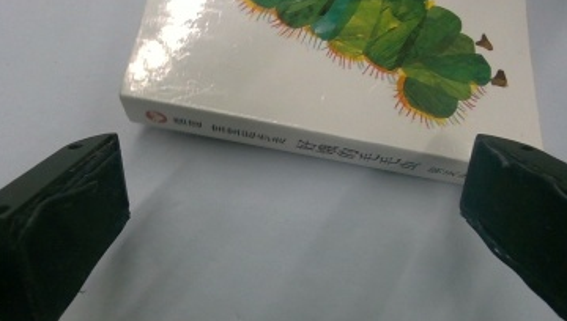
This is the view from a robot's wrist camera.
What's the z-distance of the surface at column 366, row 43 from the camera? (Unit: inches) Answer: 4.5 in.
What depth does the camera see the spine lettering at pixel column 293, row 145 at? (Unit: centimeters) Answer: 10.8 cm.
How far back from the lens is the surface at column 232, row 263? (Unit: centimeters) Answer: 10.1 cm.
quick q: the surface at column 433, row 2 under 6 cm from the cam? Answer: No.
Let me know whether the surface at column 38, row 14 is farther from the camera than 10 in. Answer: No.
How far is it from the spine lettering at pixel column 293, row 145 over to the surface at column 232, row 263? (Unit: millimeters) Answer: 40 mm.
